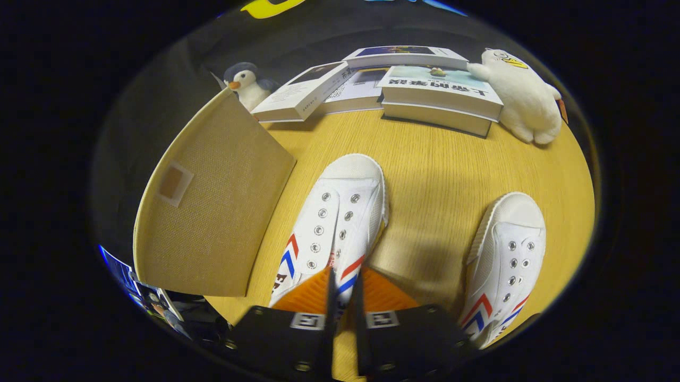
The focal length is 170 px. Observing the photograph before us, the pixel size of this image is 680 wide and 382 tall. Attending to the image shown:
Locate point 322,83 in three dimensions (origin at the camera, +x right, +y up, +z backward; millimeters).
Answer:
(-44, 254, -265)

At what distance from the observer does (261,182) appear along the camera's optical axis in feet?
0.711

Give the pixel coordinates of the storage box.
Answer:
(212, 212)

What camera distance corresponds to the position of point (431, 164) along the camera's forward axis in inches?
7.68

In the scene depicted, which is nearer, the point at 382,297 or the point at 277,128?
the point at 382,297

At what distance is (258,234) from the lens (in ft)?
0.727

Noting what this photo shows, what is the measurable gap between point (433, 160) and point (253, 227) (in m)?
0.259

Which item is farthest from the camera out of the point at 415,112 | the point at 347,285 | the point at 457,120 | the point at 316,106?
the point at 316,106

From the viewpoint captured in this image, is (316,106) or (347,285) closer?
(347,285)

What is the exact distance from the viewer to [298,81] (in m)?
0.328

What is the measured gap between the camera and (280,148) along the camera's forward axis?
235 mm

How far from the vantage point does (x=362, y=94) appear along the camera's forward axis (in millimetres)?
260

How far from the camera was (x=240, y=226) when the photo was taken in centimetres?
19.3

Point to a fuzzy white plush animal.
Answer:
[523, 101]

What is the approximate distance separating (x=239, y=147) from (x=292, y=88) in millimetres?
251

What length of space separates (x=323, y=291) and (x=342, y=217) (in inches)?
2.74

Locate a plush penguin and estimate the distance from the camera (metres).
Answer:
[245,85], 0.302 metres

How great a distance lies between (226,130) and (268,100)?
0.251m

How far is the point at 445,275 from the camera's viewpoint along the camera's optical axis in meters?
0.135

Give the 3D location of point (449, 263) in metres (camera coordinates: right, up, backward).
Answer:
(0.103, -0.075, -0.140)
